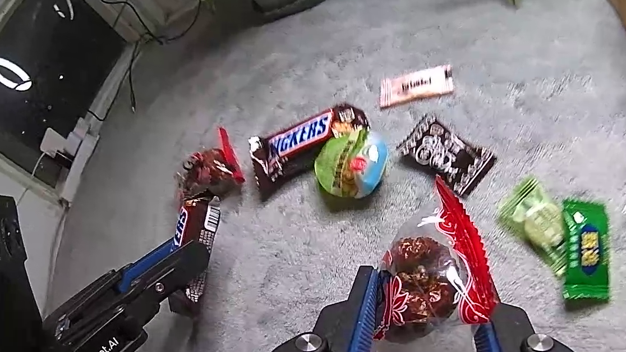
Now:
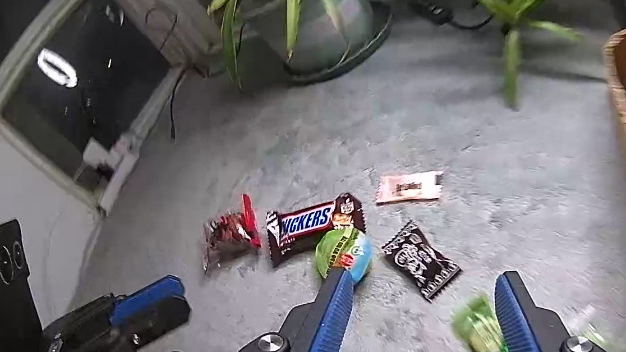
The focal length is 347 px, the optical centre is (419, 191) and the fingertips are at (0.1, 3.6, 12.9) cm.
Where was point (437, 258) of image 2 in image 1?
[467, 147]
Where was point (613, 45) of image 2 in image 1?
out of view
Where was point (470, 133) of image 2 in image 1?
[475, 31]
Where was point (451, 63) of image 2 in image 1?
out of view
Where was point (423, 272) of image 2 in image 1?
[452, 163]
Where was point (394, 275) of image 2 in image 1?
[415, 177]
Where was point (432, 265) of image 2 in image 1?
[462, 154]
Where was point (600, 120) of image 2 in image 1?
[604, 15]
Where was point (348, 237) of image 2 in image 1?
[355, 140]
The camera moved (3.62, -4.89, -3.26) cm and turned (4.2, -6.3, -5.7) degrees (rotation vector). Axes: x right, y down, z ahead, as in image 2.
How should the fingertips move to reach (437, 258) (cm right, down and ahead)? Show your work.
Match in image 1: (467, 147)
Lens distortion: small
Without the rotation = (467, 147) rotated by (-4.2, 6.3, 5.7) degrees = (509, 179)
Parallax in y = 179 - 258 = -79 px
Pixels from centre = 179 - 191 = -12 px
Depth = (focal length * move down - pixels from centre * move ahead) / parallax = (347 * (-4.89) - (-12) * (-3.26)) / (-79) = (-1696.83 - 39.12) / (-79) = -1735.95 / (-79) = 22.0 cm
Right of the camera = (x - centre x) * depth / focal length = (437 - 419) * 22.0 / 347 = 1.1 cm
Down from the camera = (y - centre y) * depth / focal length = (258 - 191) * 22.0 / 347 = 4.2 cm
From the fingertips = (right, down, depth) - fingertips = (1.1, 4.2, 22.0) - (0.1, 3.6, 12.9) = (1.0, 0.6, 9.1) cm
Between the fingers? no
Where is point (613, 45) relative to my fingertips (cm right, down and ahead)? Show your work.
Match in image 1: out of view, so can't triangulate
Depth by eye ≈ 18.5 cm
Right of the camera ≈ 12.6 cm
Down from the camera ≈ -9.5 cm
From the fingertips = (right, down, depth) - fingertips = (12.6, -9.5, 18.5) - (0.1, 3.6, 12.9) = (12.5, -13.1, 5.6) cm
Between the fingers? no
